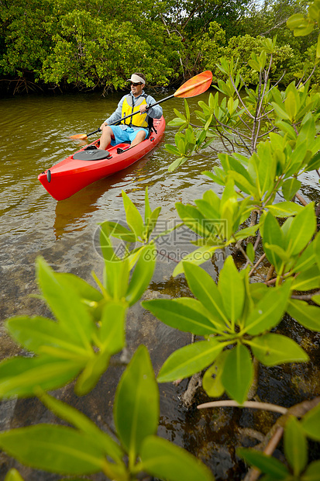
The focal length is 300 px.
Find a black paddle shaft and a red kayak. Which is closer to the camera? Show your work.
Black paddle shaft: pixel (133, 114), depth ≈ 393.4 cm
Red kayak: pixel (95, 164), depth ≈ 300.3 cm
Compare the depths: 300.3 < 393.4
Closer to the camera: red kayak
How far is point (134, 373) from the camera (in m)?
0.593
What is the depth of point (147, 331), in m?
1.377
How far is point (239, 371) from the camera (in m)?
0.684
